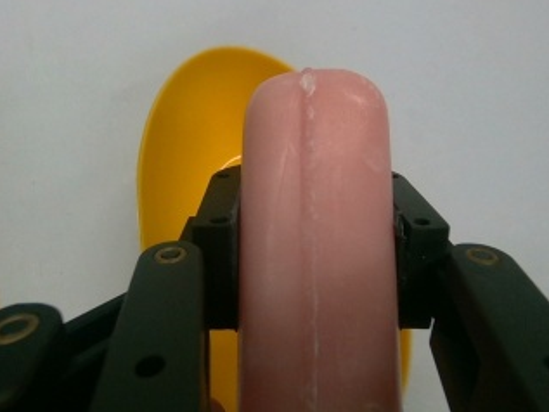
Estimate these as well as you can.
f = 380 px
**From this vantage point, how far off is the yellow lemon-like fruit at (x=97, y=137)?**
No yellow lemon-like fruit visible.

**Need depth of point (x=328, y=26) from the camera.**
Roughly 7.6 in.

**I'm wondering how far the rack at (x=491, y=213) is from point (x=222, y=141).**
Not in this picture.

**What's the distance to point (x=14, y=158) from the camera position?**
Roughly 6.7 in.

